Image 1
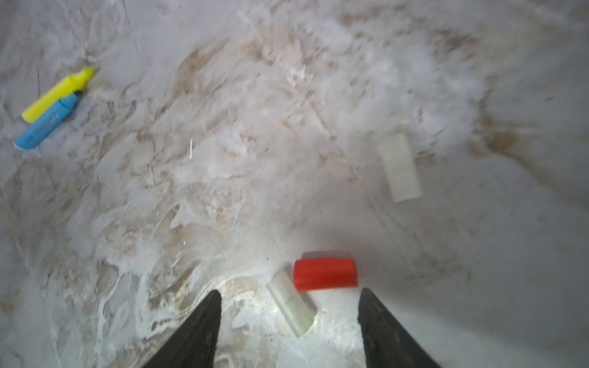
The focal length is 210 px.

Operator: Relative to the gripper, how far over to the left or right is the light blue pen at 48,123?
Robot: left 0.287m
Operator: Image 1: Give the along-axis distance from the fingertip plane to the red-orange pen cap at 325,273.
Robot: 0.028m
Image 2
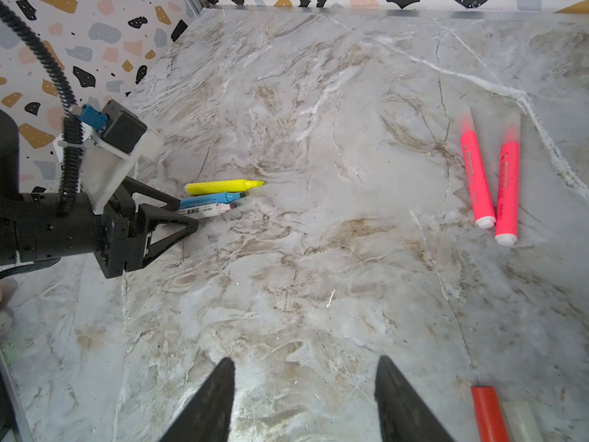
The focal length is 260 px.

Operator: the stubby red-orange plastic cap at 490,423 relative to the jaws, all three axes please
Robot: right 0.125m, down 0.106m, forward 0.041m
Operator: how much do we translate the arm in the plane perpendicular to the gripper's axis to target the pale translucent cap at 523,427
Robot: right 0.150m, down 0.112m
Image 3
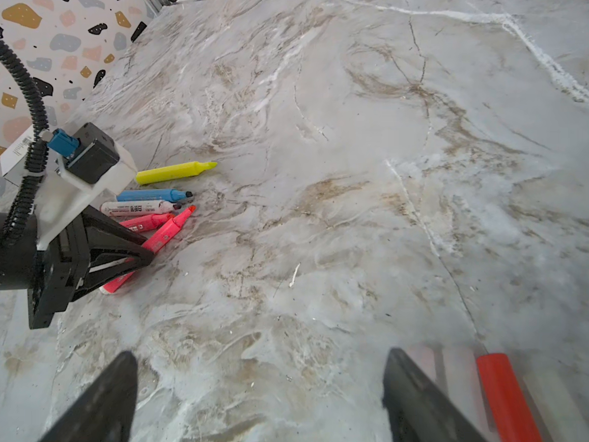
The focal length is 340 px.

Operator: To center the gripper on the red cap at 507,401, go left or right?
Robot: right
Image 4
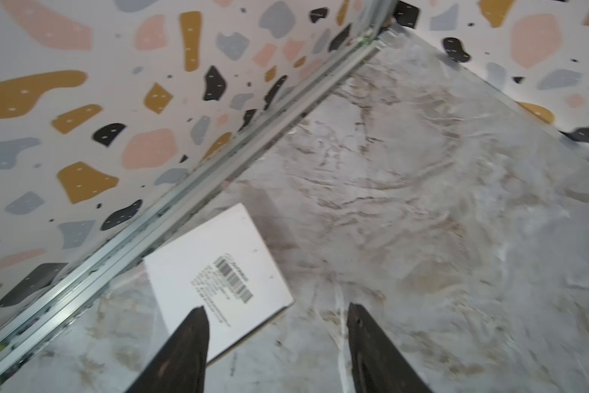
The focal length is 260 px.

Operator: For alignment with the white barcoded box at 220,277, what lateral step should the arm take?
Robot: left 0.048m
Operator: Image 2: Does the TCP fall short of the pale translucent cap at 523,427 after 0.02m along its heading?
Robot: yes
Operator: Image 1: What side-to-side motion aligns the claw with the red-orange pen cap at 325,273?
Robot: right 0.021m
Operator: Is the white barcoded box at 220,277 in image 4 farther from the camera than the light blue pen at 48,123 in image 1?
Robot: no
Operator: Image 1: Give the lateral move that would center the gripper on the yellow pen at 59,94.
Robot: left 0.266m
